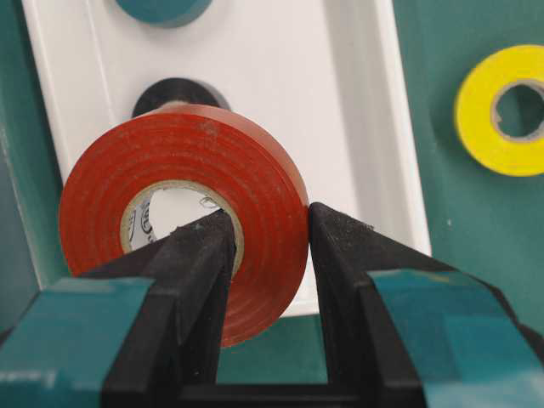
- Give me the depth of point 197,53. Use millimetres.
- 360 millimetres.
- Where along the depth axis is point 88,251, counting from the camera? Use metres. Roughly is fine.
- 0.12 metres.
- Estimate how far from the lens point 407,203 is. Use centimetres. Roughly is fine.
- Depth: 31 centimetres.
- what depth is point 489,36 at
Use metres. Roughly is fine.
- Estimated at 0.32 metres.
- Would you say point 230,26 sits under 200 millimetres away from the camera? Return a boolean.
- False
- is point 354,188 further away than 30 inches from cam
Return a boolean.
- False
